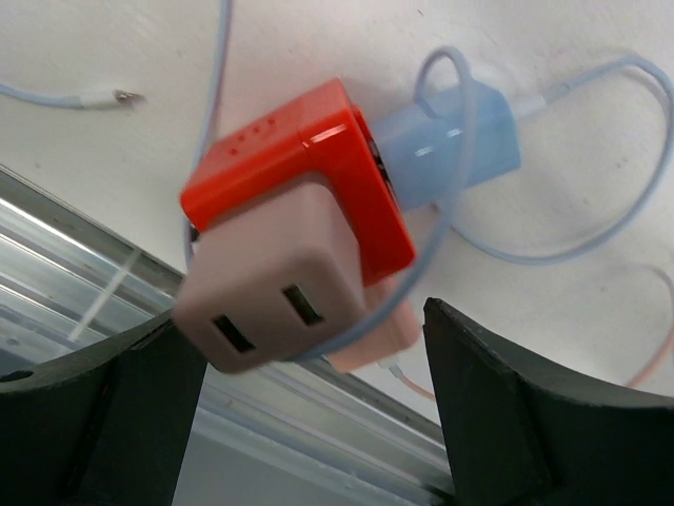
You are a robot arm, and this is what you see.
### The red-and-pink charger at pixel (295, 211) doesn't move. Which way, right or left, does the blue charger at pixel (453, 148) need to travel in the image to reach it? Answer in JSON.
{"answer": "left"}

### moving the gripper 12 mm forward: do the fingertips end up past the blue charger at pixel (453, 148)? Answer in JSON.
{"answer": false}

